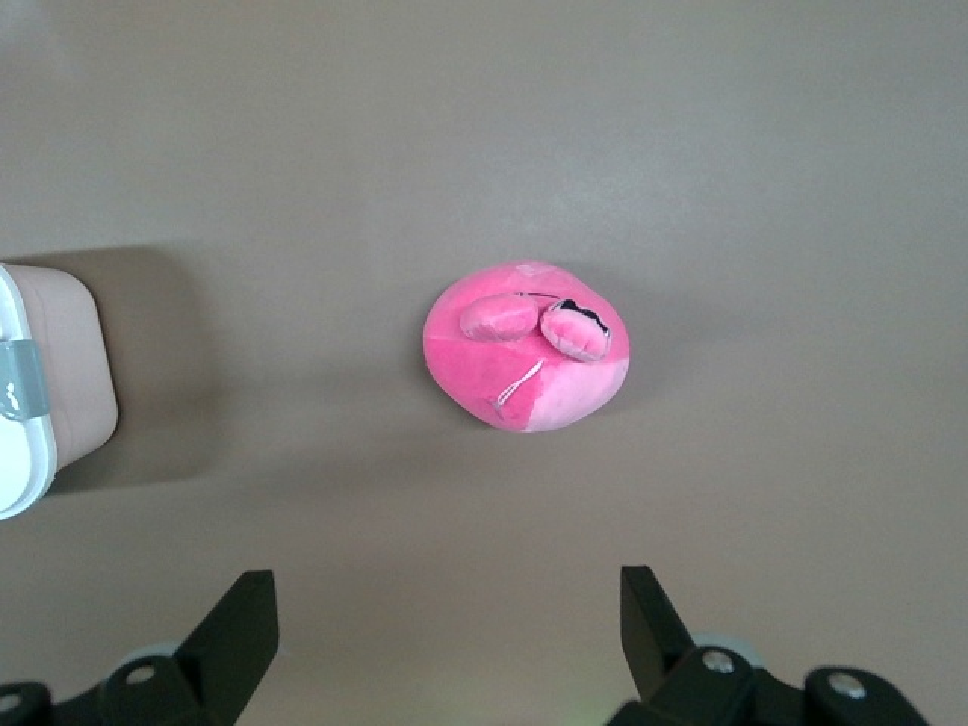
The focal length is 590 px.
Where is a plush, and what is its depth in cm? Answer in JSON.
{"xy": [525, 347], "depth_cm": 46.6}
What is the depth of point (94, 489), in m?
0.653
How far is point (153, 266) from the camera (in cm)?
60.9
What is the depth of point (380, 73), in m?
0.572
